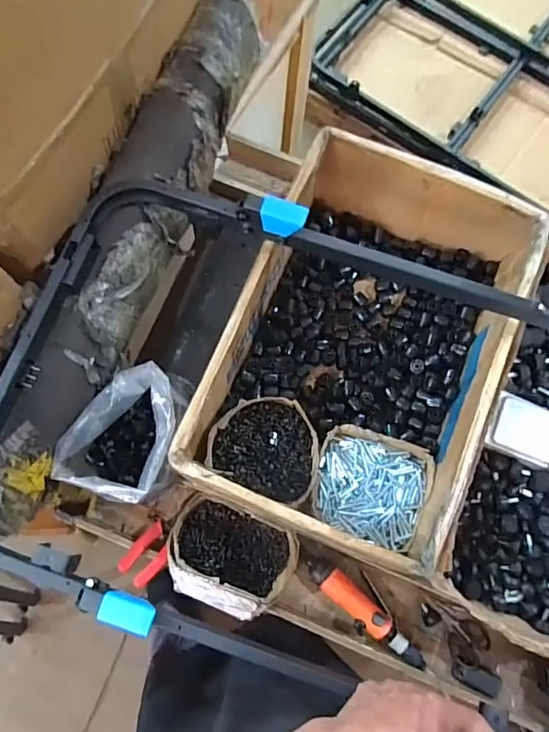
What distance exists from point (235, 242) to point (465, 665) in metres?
0.777

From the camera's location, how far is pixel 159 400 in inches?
24.96

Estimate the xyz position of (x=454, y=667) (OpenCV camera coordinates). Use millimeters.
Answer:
(272, 459, 704)

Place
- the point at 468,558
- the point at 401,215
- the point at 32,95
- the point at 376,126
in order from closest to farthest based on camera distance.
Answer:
1. the point at 32,95
2. the point at 468,558
3. the point at 401,215
4. the point at 376,126

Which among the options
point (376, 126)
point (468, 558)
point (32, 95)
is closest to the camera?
point (32, 95)

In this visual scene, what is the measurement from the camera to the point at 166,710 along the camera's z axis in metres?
0.732

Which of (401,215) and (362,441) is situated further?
(401,215)

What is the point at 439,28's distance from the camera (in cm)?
181.6

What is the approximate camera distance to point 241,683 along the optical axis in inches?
27.98

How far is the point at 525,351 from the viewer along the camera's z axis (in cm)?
79.9

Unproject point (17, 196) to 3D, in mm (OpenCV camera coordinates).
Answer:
(-297, -191, 583)

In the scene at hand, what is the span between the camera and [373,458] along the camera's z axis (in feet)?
2.305

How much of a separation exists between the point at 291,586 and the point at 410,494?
0.249 metres

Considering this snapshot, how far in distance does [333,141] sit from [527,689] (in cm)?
86.5

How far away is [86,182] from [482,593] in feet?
2.633

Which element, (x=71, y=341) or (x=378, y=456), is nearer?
(x=71, y=341)

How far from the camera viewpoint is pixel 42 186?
616 millimetres

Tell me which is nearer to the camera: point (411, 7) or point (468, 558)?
point (468, 558)

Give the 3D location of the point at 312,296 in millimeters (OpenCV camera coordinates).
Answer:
(60, -108, 828)

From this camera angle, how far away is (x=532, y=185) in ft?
5.635

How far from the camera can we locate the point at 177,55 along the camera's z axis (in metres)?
0.753

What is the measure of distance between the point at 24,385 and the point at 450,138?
60.10 inches

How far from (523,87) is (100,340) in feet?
5.712
